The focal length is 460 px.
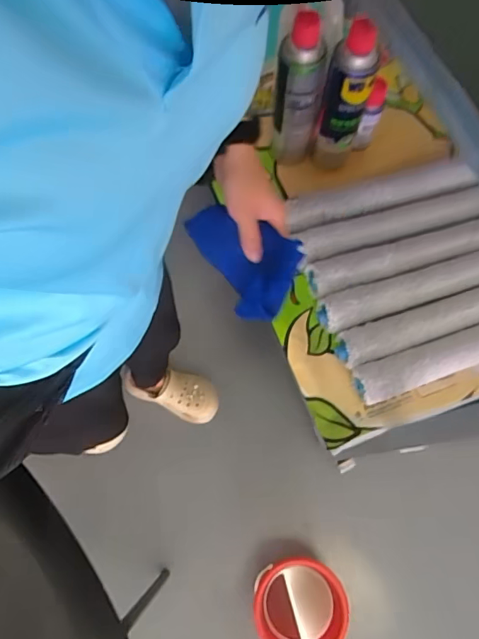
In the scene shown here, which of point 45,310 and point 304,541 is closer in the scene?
point 45,310

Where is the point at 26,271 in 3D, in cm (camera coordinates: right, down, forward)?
(-10.8, -2.4, 23.4)

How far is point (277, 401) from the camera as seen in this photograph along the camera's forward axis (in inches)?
51.88

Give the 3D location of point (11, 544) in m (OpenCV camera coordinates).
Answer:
(-0.357, 0.351, 0.720)

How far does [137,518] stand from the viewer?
1.238m

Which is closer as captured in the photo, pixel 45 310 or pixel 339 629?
pixel 45 310

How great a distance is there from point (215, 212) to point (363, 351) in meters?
0.281

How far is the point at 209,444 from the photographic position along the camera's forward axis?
4.324 feet

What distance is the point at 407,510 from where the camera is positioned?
1026mm

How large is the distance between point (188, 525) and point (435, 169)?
40.88 inches

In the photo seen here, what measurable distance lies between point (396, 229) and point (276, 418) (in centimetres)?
75.9

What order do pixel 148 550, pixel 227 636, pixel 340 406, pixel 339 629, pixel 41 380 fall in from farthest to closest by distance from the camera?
pixel 148 550 → pixel 227 636 → pixel 339 629 → pixel 340 406 → pixel 41 380

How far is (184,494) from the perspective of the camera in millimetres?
1270

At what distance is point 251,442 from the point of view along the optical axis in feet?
4.247

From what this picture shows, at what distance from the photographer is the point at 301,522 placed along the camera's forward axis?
3.830 feet

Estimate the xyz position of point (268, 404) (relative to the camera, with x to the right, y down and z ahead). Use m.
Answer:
(0.082, 0.243, 1.322)

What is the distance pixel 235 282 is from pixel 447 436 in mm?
633

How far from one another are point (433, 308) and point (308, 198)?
24.0 centimetres

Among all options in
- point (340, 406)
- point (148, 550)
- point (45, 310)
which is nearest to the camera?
point (45, 310)

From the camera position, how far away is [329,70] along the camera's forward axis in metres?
0.611

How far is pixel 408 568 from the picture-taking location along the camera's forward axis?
0.979m

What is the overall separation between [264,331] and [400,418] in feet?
2.530

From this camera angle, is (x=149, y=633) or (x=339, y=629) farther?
(x=149, y=633)
